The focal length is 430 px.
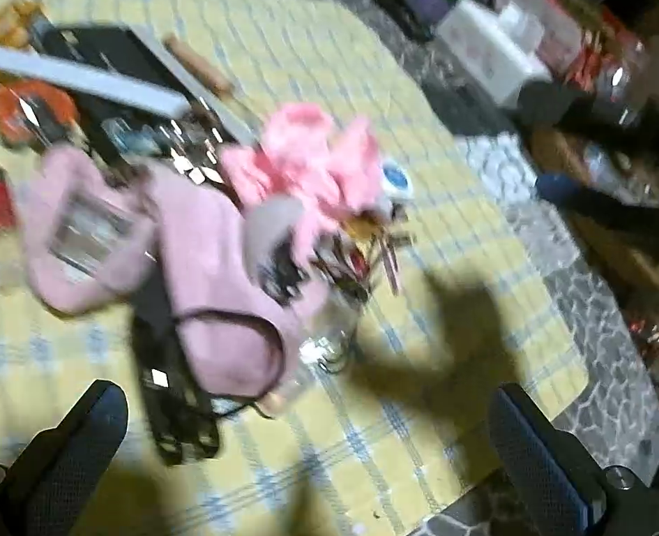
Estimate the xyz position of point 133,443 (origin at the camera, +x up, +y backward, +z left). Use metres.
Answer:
(-0.083, -0.175, 0.091)

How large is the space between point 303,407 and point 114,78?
0.239m

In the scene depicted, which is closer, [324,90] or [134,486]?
[134,486]

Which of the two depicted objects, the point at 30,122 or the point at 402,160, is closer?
the point at 30,122

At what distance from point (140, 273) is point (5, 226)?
3.44 inches

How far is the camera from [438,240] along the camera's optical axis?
353 millimetres

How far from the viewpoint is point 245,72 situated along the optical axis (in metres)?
0.346

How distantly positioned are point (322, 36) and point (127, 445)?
1.452ft

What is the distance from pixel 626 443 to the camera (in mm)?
358

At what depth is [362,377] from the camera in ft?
0.836

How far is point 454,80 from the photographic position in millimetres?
551

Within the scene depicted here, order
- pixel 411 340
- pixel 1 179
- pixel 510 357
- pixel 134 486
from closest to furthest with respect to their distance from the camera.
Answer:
pixel 134 486 < pixel 1 179 < pixel 411 340 < pixel 510 357

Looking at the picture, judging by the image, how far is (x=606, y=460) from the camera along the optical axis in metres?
0.329

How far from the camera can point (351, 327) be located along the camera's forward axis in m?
0.270

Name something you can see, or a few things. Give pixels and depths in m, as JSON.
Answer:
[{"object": "bright pink cloth", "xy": [309, 160], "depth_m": 0.249}, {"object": "black strap", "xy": [169, 405], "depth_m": 0.179}]

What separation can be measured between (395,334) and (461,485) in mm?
112

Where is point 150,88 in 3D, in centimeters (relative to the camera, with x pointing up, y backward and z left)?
(11.8, -25.0, 11.7)

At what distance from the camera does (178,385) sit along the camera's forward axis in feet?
0.595
